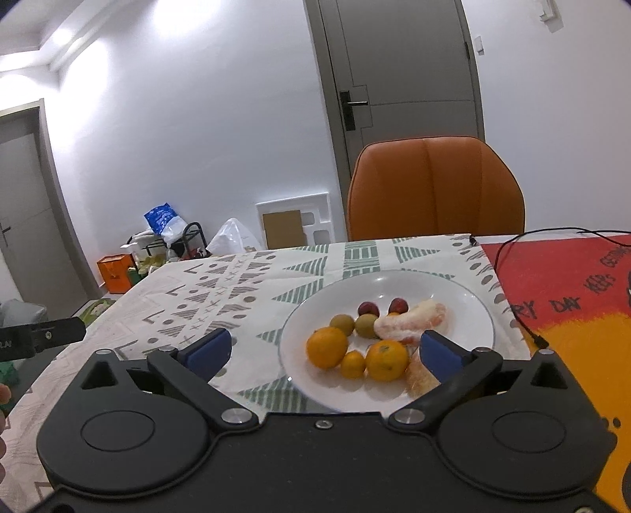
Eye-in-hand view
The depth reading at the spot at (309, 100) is 1.5 m.
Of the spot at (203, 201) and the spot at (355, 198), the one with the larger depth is the spot at (203, 201).
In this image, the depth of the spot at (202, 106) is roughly 1.6 m.
